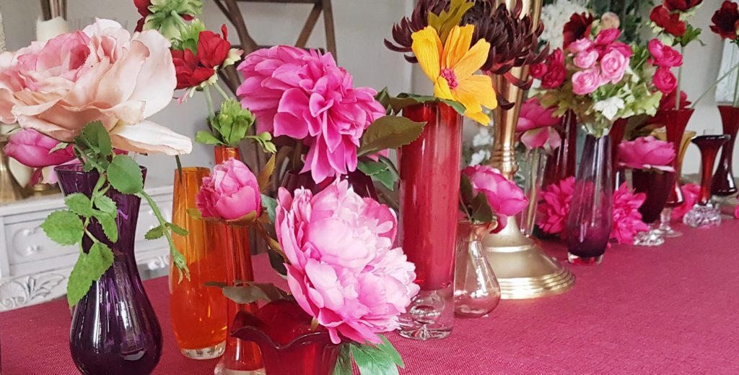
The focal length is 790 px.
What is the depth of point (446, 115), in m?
0.796
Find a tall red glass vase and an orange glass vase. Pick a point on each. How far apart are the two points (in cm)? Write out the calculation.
Tall red glass vase: at (431, 217), depth ≈ 81.9 cm
Orange glass vase: at (203, 269), depth ≈ 77.4 cm
Offset in the image plane ≈ 23.3 cm
Depth offset = 81.9 - 77.4 = 4.5 cm
Distance = sqrt(offset in the image plane^2 + depth offset^2) = sqrt(23.3^2 + 4.5^2) = 23.7 cm
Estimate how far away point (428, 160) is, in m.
0.809
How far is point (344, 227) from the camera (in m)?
0.590
